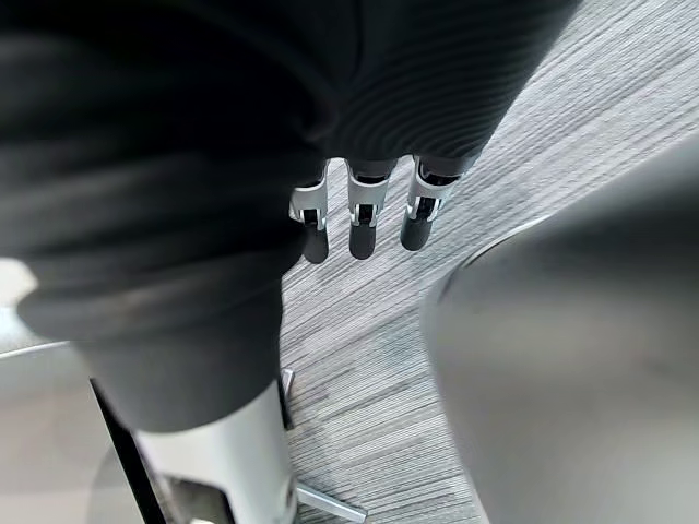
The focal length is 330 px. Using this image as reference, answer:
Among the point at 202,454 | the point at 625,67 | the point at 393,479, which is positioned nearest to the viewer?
the point at 202,454

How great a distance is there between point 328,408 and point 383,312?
0.240m

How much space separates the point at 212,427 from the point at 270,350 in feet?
0.056

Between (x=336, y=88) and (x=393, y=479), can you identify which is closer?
(x=336, y=88)

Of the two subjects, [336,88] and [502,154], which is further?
[502,154]

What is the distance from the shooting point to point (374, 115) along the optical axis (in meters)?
0.064

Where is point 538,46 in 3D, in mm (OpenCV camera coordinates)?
(37, -43, 61)

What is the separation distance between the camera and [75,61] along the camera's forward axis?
1.36 inches

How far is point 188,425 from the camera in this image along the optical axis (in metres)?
0.060

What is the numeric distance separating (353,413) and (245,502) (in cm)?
62.2

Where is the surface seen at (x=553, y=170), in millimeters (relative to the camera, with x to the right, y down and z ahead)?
(303, -149, 467)

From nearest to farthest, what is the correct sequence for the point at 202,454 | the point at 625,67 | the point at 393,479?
1. the point at 202,454
2. the point at 625,67
3. the point at 393,479

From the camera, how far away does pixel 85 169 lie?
0.130ft

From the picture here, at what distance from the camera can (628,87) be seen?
425mm

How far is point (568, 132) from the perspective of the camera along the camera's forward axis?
1.498ft

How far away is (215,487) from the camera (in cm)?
6.5

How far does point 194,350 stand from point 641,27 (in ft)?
2.119

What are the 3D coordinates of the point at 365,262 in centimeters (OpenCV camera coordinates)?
(4.6, -2.3, 60.4)

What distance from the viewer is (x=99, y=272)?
0.047m

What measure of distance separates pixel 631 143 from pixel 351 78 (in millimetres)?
554

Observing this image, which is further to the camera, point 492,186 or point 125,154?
point 492,186

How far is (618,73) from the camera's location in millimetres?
428

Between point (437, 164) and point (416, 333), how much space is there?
1.632 ft
